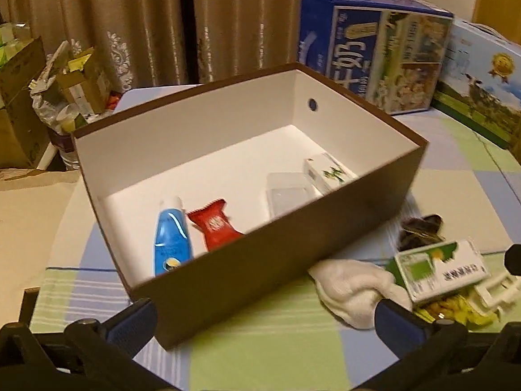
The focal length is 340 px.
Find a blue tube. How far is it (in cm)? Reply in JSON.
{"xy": [172, 241], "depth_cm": 36.5}
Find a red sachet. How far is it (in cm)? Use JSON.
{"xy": [214, 223], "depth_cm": 37.3}
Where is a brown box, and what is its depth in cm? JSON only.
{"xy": [275, 270], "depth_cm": 31.6}
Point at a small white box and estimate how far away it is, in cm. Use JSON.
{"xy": [328, 169], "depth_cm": 44.5}
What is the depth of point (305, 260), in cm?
34.5
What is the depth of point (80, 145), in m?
0.35
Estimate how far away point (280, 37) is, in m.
1.41
